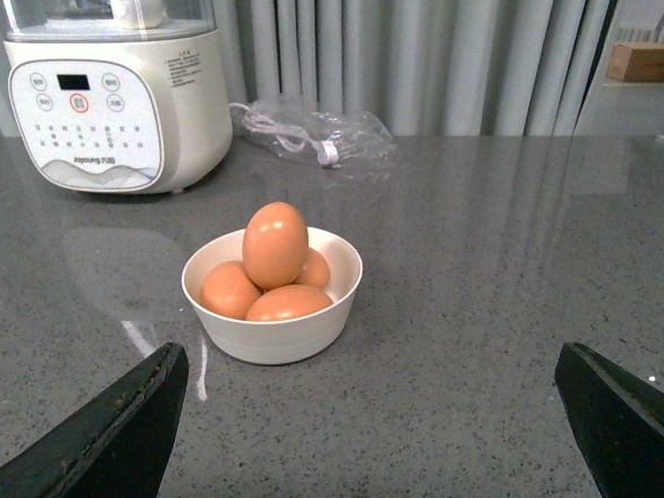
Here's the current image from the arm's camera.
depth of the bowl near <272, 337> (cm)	26
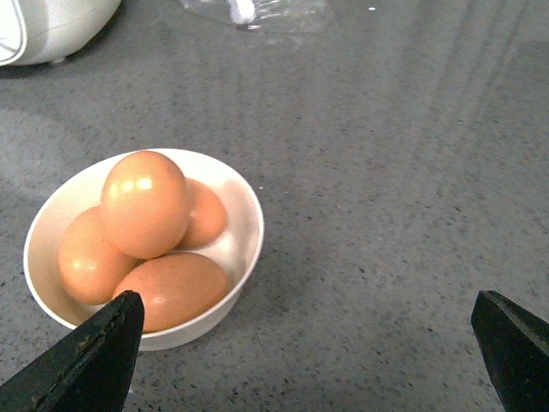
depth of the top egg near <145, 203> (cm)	18
